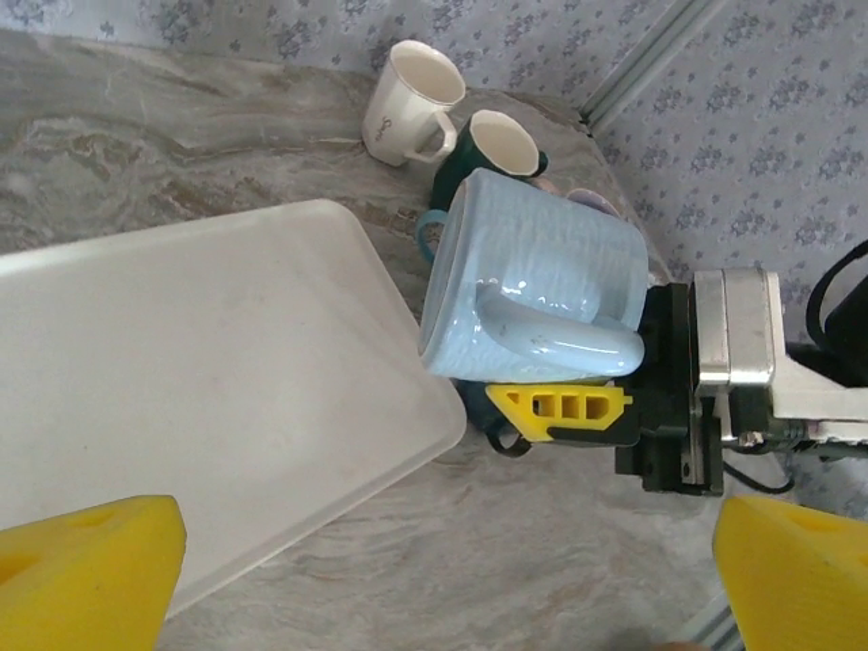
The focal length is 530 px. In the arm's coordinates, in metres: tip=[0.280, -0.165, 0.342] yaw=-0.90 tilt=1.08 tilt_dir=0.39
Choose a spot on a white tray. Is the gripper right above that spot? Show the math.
White tray: at (224, 365)
Going straight down, the gripper lands at: (217, 621)
Error right in the image ≈ -0.034 m
Error up in the image ≈ 0.175 m
Image right, in the arm's axes = (cos(yaw), sin(yaw)) = (cos(-0.90), sin(-0.90)) = (0.622, -0.783)
Image up, in the arm's axes = (-sin(yaw), cos(yaw)) = (0.783, 0.622)
Move = error right * image right + error up * image up = -0.034 * (0.622, -0.783) + 0.175 * (0.783, 0.622) = (0.116, 0.135) m
Goal = tip + move = (0.280, -0.165) + (0.116, 0.135) = (0.396, -0.030) m
Distance to move = sqrt(0.116^2 + 0.135^2) = 0.178 m
Lined up (within 0.02 m)? 0.178 >= 0.02, so no
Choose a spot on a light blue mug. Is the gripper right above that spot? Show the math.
Light blue mug: at (535, 299)
Going straight down, the gripper lands at: (217, 621)
Error right in the image ≈ 0.070 m
Error up in the image ≈ 0.107 m
Image right, in the arm's axes = (cos(yaw), sin(yaw)) = (cos(-0.90), sin(-0.90)) = (0.622, -0.783)
Image up, in the arm's axes = (-sin(yaw), cos(yaw)) = (0.783, 0.622)
Move = error right * image right + error up * image up = 0.070 * (0.622, -0.783) + 0.107 * (0.783, 0.622) = (0.127, 0.012) m
Goal = tip + move = (0.280, -0.165) + (0.127, 0.012) = (0.407, -0.153) m
Distance to move = sqrt(0.127^2 + 0.012^2) = 0.128 m
Lined up (within 0.02 m)? 0.128 >= 0.02, so no
